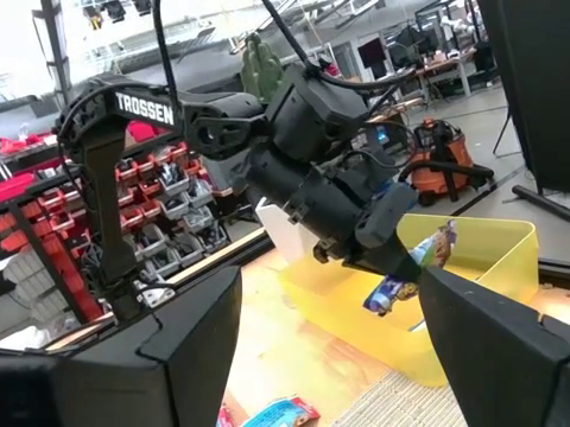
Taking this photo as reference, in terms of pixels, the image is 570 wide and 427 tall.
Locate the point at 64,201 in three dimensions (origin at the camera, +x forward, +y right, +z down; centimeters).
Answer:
(223.3, -126.7, -7.1)

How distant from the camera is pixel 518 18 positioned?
202.1 centimetres

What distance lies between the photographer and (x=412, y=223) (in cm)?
50.6

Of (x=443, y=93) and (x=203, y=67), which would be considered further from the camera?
(x=443, y=93)

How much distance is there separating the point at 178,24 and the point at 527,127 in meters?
4.12

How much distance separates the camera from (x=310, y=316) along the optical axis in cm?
47.6

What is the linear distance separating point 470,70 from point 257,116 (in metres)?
6.17

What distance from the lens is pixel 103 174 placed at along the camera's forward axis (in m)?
0.55

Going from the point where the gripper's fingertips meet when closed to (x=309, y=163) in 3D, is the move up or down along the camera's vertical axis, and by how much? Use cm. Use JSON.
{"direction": "up", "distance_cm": 6.5}

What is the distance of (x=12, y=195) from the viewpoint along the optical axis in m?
2.26

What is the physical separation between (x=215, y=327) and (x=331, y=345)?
1.232 feet

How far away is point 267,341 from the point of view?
489 millimetres

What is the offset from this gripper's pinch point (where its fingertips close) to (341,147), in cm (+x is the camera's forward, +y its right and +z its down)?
(22.9, 3.6, -7.7)

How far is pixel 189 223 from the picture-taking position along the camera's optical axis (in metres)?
2.32

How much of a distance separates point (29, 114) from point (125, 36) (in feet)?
4.53

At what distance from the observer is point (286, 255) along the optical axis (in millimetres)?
588

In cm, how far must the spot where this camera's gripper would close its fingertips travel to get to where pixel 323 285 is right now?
43.3

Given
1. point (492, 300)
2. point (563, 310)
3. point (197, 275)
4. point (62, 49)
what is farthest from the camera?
point (62, 49)

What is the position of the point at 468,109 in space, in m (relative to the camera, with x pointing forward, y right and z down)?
(5.111, 2.474, -1.400)

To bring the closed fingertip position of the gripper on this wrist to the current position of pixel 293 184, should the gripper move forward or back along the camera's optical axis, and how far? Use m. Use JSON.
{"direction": "forward", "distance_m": 0.244}

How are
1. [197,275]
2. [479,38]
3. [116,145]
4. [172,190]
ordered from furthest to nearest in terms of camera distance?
[479,38]
[172,190]
[197,275]
[116,145]

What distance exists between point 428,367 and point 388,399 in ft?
0.15

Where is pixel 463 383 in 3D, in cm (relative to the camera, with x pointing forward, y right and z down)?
(8.3, 3.9, 3.8)

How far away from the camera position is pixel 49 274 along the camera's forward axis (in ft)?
7.80

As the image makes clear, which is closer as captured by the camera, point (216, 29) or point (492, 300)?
point (492, 300)

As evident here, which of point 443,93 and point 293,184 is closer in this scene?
point 293,184

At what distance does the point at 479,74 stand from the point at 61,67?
5345mm
